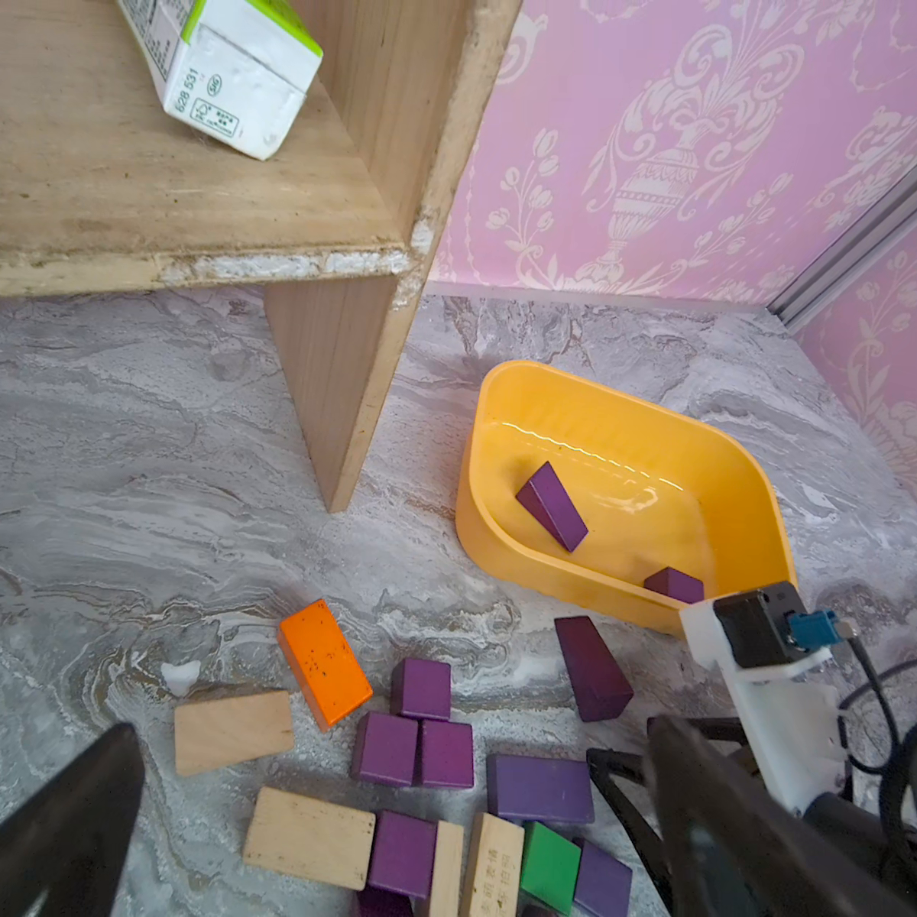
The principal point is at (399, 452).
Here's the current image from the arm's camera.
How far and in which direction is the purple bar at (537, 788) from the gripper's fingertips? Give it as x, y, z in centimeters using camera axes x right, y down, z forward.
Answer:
8.1, 13.3, 20.3
